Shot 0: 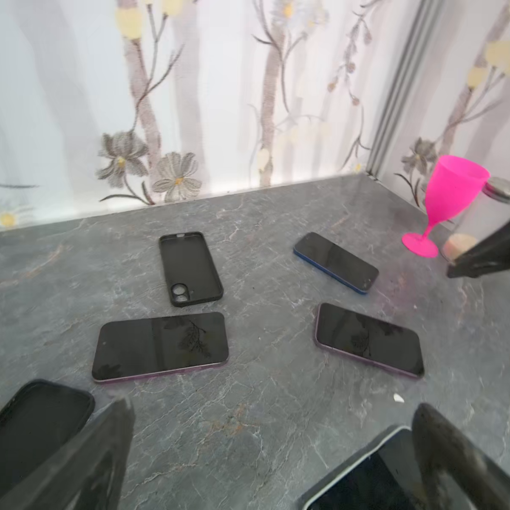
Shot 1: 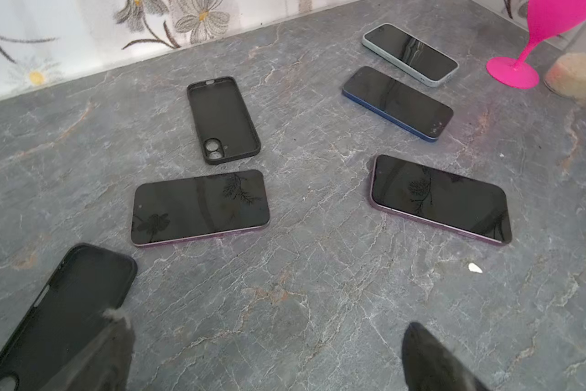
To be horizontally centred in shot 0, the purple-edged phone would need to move left.
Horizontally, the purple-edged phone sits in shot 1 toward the left.
